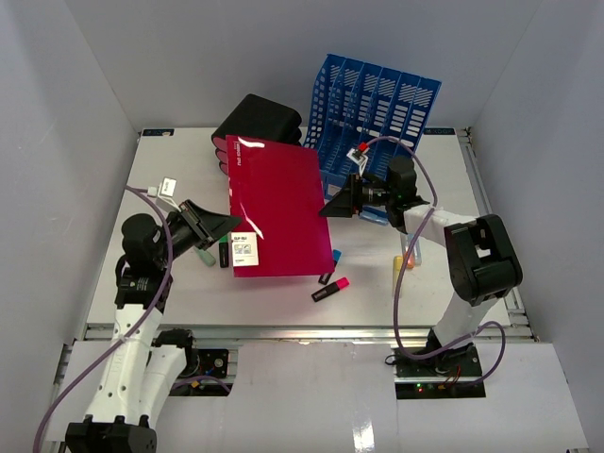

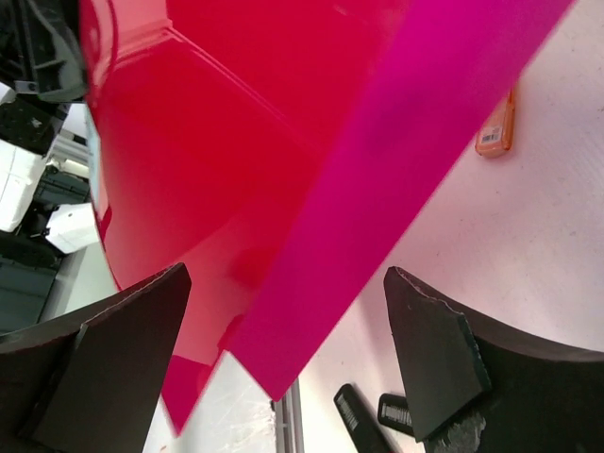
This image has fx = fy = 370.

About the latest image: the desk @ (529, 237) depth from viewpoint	25 cm.
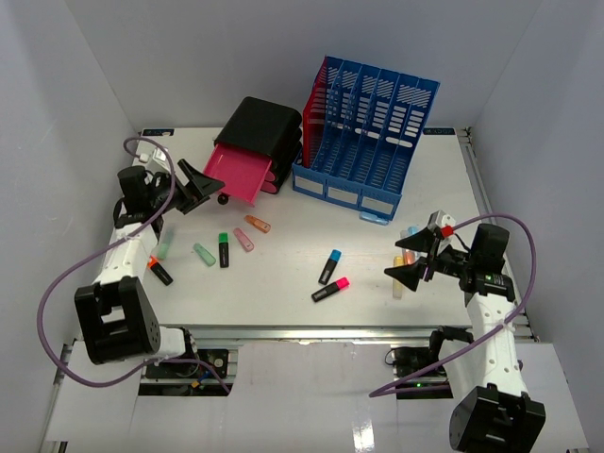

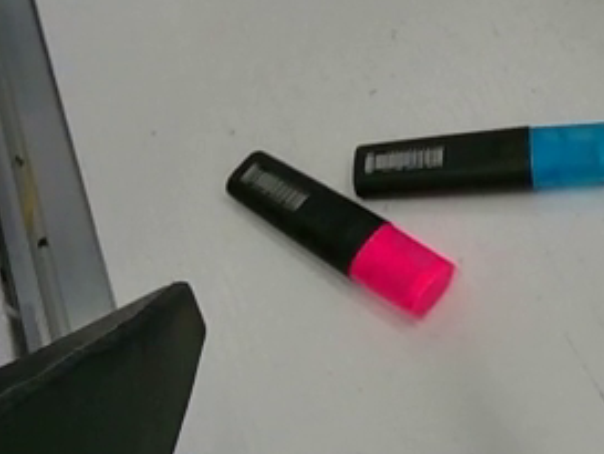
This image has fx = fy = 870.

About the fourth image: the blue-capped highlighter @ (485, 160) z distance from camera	34 cm.
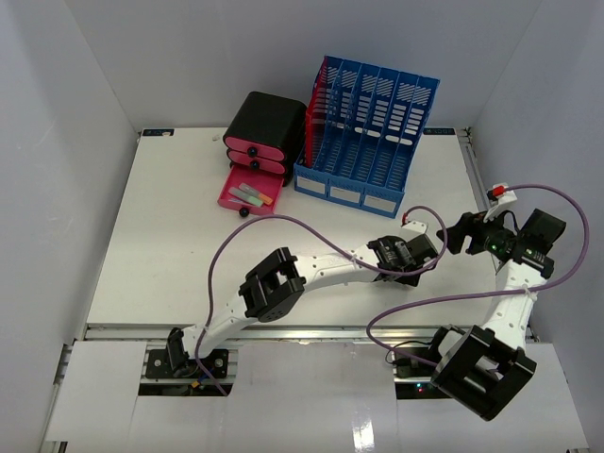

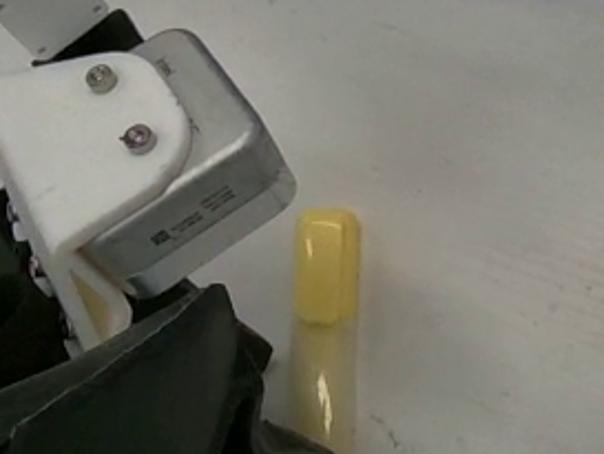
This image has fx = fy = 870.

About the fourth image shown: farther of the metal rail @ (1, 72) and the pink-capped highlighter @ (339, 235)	The metal rail.
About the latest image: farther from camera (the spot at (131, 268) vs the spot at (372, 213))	The spot at (372, 213).
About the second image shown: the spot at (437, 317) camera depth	9 cm.
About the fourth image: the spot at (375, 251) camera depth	33 cm.
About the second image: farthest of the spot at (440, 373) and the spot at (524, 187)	The spot at (524, 187).
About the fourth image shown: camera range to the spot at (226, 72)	42 cm.
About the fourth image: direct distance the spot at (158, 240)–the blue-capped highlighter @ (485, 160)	14 cm.
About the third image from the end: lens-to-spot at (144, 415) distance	13 cm.
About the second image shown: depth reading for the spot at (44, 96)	29 cm.
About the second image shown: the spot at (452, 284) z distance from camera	29 cm.
